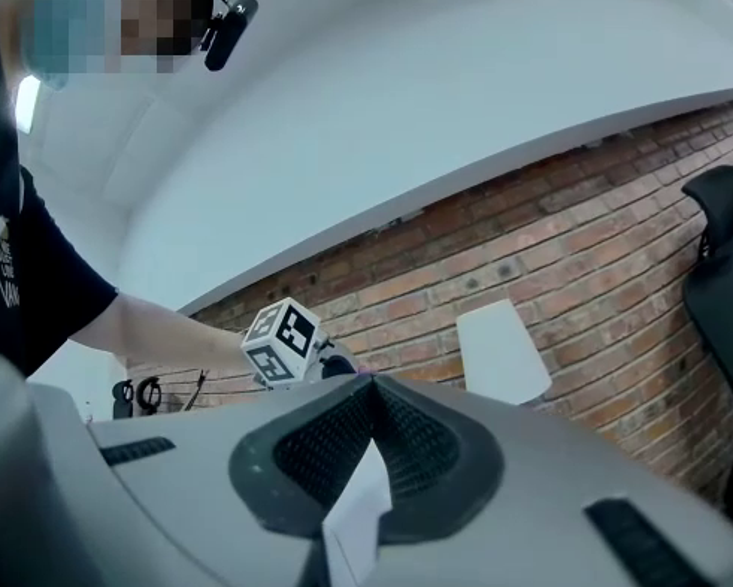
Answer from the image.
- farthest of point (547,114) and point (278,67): Point (278,67)
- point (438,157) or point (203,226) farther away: Point (203,226)
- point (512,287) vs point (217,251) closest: Point (512,287)
